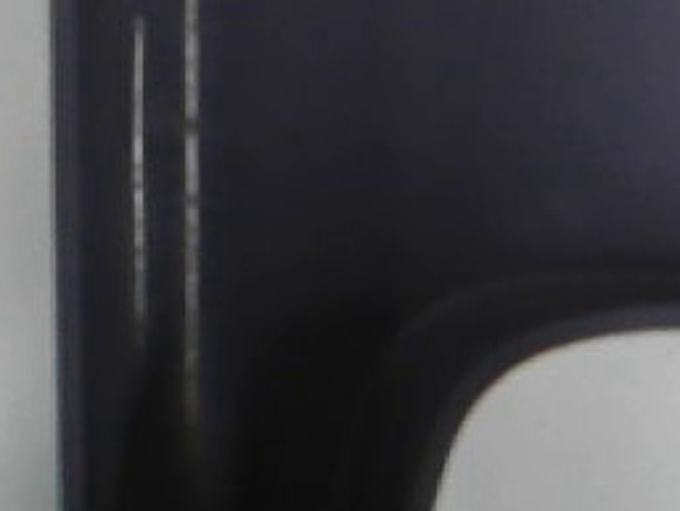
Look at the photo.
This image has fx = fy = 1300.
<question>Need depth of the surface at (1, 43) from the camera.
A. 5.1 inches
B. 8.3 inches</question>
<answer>B</answer>
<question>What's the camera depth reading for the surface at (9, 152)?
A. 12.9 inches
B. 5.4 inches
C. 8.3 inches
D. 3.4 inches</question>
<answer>C</answer>
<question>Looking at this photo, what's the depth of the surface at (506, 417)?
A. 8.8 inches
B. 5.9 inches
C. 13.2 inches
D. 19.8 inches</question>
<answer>A</answer>
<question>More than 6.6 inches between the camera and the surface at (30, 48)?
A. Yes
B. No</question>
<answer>A</answer>
